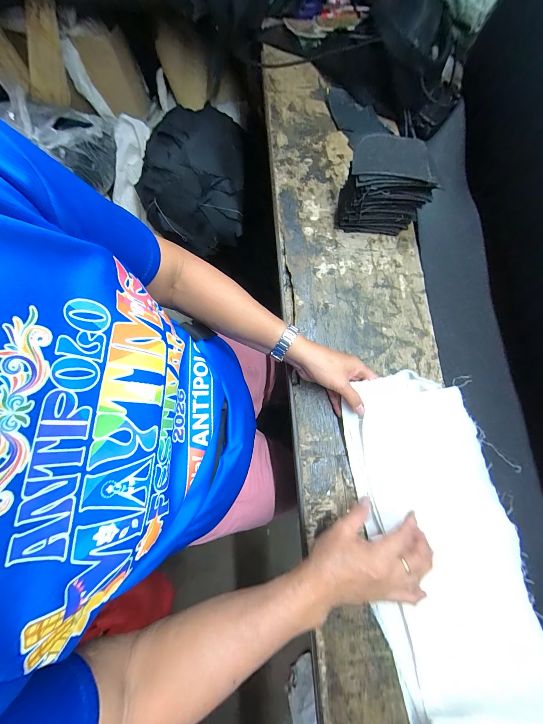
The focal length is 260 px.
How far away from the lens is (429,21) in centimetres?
40.6

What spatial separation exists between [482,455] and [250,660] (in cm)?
38.7

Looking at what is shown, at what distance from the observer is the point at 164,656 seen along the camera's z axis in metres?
0.245

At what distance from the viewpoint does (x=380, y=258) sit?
46.7 cm

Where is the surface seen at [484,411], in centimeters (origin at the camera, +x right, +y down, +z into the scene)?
(33.1, 7.7, 40.5)

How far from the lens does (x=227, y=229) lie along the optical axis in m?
0.804

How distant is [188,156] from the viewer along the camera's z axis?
72.4cm

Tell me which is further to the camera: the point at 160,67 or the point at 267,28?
the point at 160,67

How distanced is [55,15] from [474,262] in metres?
1.283

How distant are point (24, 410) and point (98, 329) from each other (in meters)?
0.063

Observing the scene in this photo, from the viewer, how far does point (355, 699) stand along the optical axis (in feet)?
1.066

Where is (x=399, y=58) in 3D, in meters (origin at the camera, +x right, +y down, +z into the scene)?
(0.227, -0.539, 0.462)

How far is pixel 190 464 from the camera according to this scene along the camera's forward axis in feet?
0.790

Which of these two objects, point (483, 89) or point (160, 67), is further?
point (160, 67)

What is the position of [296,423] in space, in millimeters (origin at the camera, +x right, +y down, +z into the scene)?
(38, 96, 404)

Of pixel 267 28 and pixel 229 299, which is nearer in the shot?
pixel 229 299

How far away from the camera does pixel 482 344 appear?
433 millimetres

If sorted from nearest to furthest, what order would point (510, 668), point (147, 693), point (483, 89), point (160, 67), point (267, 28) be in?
point (147, 693)
point (510, 668)
point (483, 89)
point (267, 28)
point (160, 67)

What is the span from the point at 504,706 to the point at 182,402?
498 mm

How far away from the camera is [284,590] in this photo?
0.282m

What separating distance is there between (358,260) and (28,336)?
0.465m

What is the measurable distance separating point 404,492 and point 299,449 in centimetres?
16.1

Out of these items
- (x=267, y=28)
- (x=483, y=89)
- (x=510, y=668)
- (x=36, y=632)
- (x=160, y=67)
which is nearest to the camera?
(x=36, y=632)
